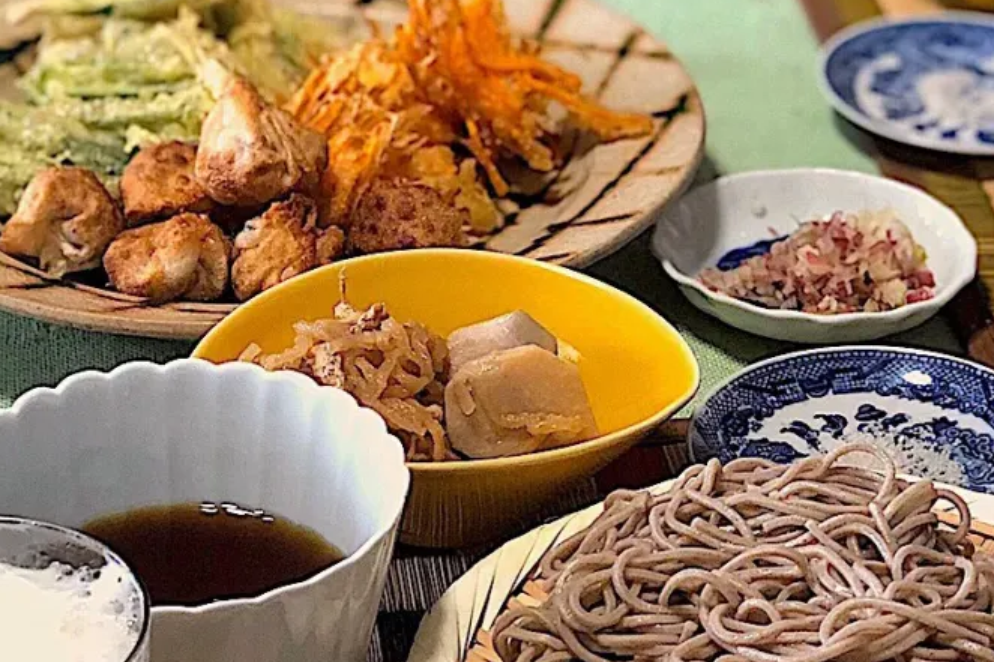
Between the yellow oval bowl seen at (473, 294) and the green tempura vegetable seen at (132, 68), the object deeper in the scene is the green tempura vegetable.
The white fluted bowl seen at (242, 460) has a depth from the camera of 70 cm.
